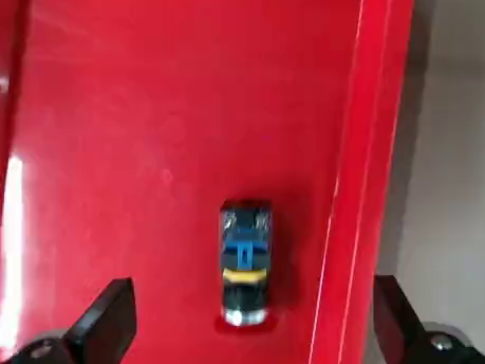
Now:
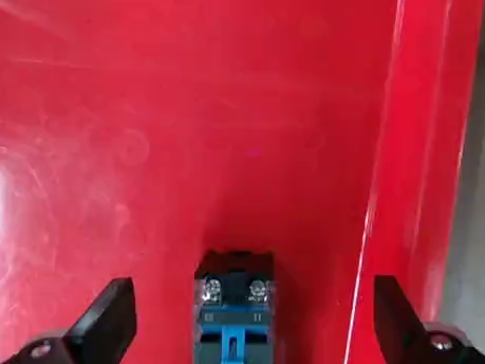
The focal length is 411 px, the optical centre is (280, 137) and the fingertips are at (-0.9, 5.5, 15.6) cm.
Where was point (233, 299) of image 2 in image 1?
[244, 225]
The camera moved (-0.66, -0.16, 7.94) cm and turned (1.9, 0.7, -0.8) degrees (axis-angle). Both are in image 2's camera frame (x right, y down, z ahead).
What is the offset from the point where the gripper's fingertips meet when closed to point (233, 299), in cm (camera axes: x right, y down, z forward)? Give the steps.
Match in image 1: (244, 225)
Lens distortion: small
Without the rotation = (244, 225) rotated by (-1.9, -0.7, 0.8) degrees = (237, 239)
Shift in y = 239 − 299 = -60 px
Pixels from centre = 239 − 137 = 102 px
Depth = (focal length × move down − pixels from centre × move ahead) / shift = (411 × (-0.16) − 102 × 7.94) / (-60) = (-65.76 − 809.88) / (-60) = -875.64 / (-60) = 14.6 cm
Right of the camera = (x − centre x) × depth / focal length = (233 − 280) × 14.6 / 411 = -1.7 cm
Down from the camera = (y − centre y) × depth / focal length = (299 − 137) × 14.6 / 411 = 5.8 cm
From the fingertips = (right, down, depth) − fingertips = (-1.7, 5.8, 14.6) − (-0.9, 5.5, 15.6) = (-0.8, 0.3, -1.0) cm
Would closing now pinch that exact spot? yes
